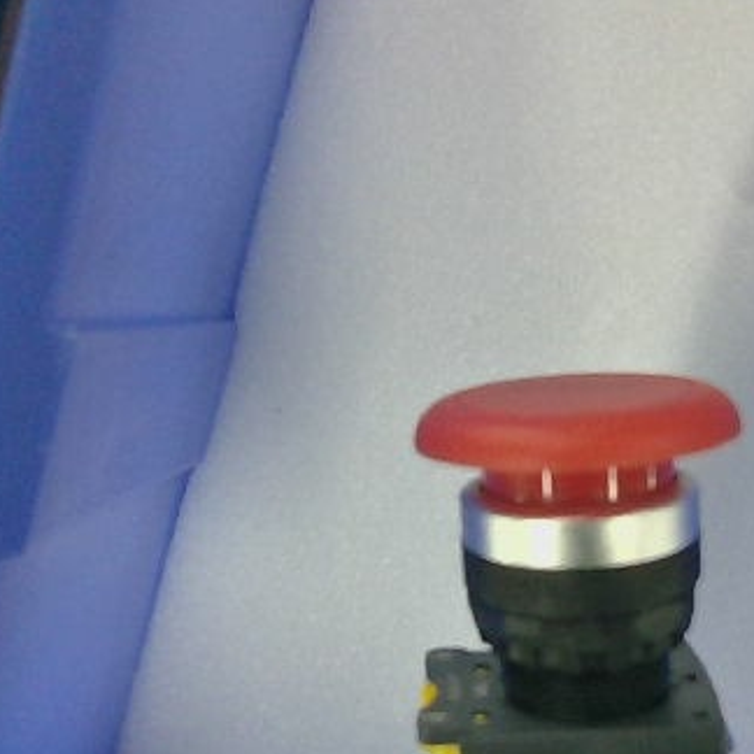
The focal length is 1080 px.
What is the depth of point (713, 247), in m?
0.25
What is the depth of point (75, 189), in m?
0.13
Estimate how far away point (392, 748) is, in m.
0.26
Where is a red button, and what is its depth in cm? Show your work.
Position in the image: (568, 440)
Edge pixels: (417, 444), (722, 444)
Apparent span = 722 − 417 = 305 px
Physical span ≈ 3.6 cm
Depth = focal length × physical span ÷ apparent span = 1080 × 3.6 ÷ 305 = 12.7 cm
